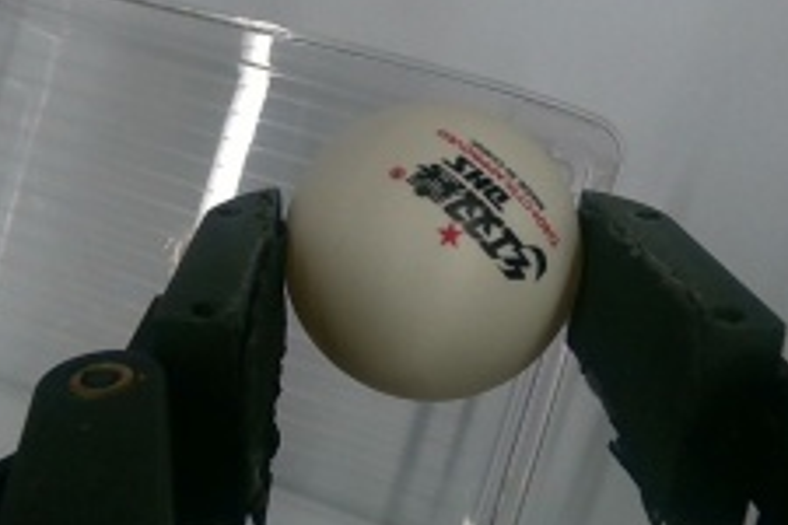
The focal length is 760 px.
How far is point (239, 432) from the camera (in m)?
0.07
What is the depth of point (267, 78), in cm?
29.3
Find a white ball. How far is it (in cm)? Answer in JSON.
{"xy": [432, 236], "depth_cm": 8.1}
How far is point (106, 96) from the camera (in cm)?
30.7
